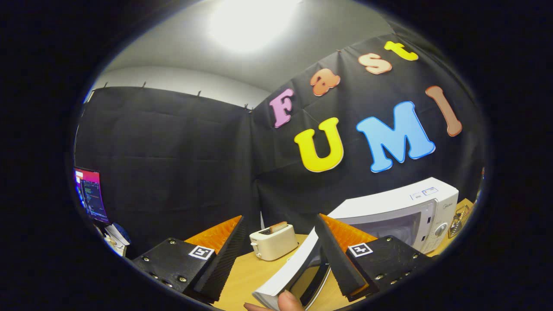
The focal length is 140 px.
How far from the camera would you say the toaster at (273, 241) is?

approximately 48.1 centimeters

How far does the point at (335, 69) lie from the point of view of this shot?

approximately 69.0 centimeters

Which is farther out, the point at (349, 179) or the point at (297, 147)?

the point at (297, 147)

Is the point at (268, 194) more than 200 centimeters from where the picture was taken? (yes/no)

no

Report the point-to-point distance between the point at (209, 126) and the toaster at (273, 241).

approximately 99.2 centimeters

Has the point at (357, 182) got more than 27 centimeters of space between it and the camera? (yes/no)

yes

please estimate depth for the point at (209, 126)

approximately 98.0 centimeters

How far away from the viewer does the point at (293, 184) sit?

approximately 88.0 centimeters

